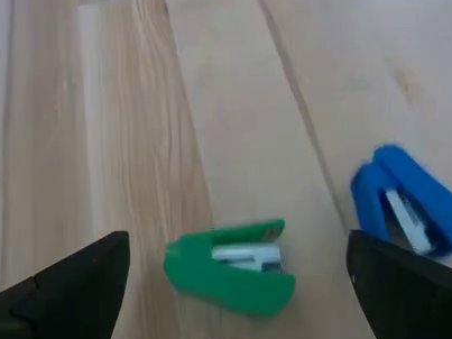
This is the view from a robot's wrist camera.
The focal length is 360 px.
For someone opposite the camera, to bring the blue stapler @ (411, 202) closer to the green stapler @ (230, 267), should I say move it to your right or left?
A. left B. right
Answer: B
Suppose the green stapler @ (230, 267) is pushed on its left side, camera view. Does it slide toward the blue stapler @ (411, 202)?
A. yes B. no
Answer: A
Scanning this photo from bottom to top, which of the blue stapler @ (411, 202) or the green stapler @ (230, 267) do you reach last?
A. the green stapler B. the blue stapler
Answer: B
